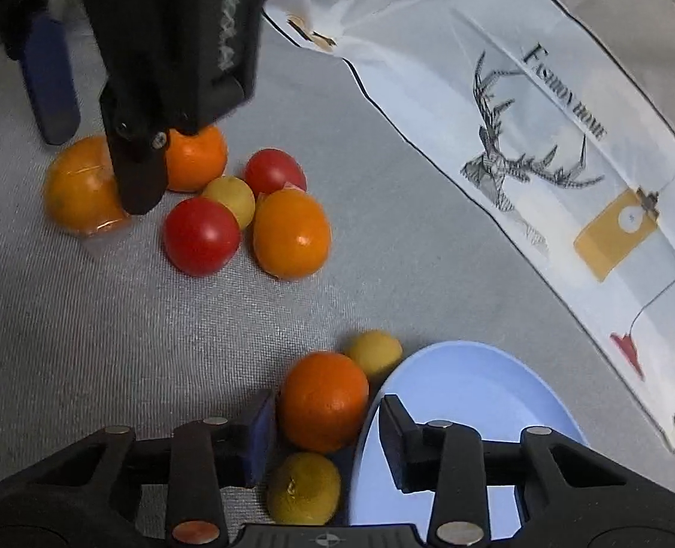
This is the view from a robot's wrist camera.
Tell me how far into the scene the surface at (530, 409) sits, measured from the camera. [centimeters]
21.5
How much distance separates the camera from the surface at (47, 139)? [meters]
0.145
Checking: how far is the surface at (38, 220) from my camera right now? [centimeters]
15.0
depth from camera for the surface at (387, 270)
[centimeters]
25.8
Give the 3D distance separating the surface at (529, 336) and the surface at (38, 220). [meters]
0.313
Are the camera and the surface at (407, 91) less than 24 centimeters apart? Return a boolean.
False
